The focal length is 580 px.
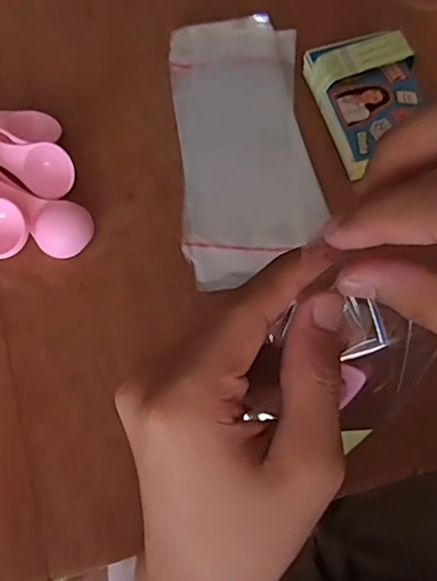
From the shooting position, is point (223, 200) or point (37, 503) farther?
point (223, 200)

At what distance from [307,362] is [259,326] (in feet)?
0.069

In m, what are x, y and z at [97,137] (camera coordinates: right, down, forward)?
(-0.088, -0.111, 0.416)

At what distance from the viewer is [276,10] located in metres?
0.462

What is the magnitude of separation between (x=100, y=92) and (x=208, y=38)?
0.092 meters

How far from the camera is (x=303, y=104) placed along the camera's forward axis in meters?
0.431

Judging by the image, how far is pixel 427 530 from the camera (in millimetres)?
541

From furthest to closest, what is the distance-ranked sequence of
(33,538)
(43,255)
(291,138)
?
(291,138) → (43,255) → (33,538)

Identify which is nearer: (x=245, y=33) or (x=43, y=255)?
(x=43, y=255)

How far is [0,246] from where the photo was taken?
1.204ft

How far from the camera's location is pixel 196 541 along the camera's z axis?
0.196m

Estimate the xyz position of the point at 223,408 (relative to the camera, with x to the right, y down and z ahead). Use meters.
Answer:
(0.001, 0.037, 0.184)

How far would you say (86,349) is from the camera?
0.362 m

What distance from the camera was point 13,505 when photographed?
332 mm

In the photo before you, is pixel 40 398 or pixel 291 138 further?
pixel 291 138

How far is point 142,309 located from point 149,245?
0.151 feet

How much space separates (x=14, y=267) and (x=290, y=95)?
0.233 metres

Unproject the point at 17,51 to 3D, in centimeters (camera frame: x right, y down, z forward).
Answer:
(-15.5, -18.5, 43.8)

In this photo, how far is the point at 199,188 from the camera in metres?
0.403

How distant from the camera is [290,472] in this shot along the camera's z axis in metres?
0.192

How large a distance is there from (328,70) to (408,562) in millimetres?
423

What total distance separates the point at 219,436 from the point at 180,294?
19.7 centimetres

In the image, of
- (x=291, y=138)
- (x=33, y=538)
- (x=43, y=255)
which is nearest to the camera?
(x=33, y=538)
